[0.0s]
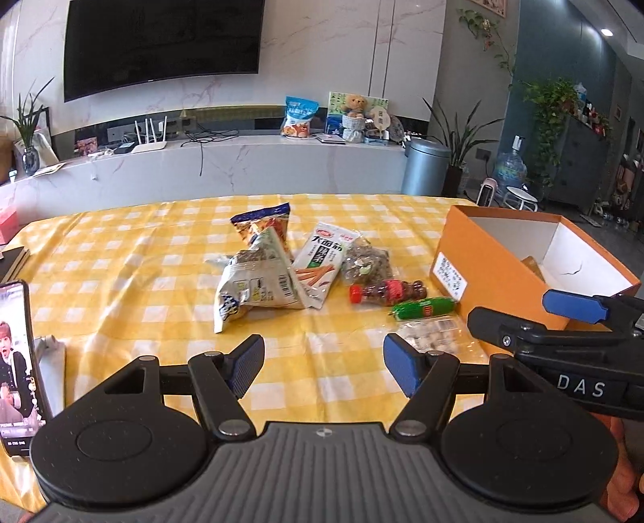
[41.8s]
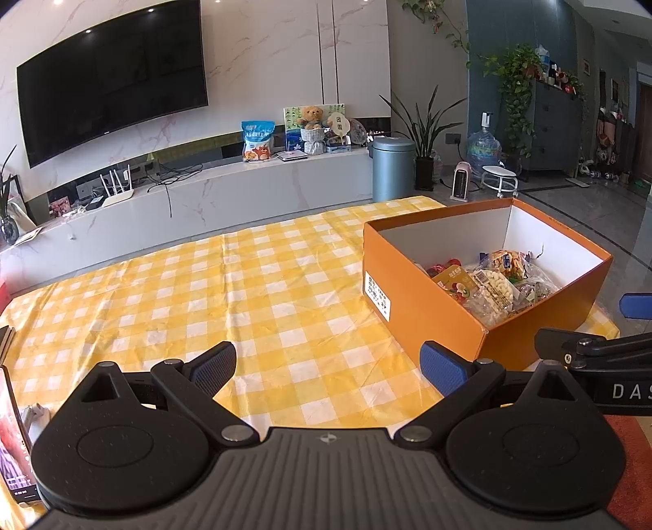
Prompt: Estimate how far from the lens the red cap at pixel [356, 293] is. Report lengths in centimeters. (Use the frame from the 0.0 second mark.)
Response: It's 33.7cm away.

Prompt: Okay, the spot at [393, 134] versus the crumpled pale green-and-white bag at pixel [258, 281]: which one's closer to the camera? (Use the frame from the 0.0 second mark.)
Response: Going with the crumpled pale green-and-white bag at pixel [258, 281].

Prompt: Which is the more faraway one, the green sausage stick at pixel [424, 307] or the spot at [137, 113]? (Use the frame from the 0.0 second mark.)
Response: The spot at [137, 113] is further.

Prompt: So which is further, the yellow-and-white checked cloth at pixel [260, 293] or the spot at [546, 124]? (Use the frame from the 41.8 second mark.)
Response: The more distant is the spot at [546, 124].

